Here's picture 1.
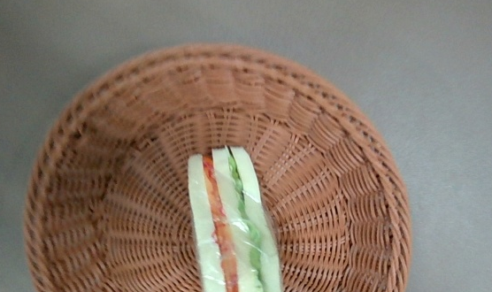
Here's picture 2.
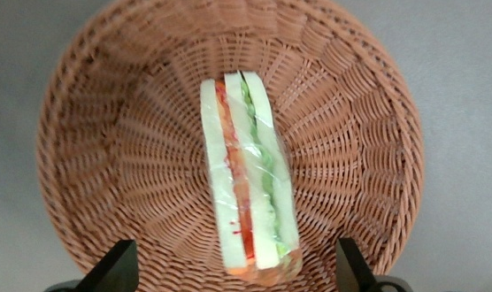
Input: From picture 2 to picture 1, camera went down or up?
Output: Up.
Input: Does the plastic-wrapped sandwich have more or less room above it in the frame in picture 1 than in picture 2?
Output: More.
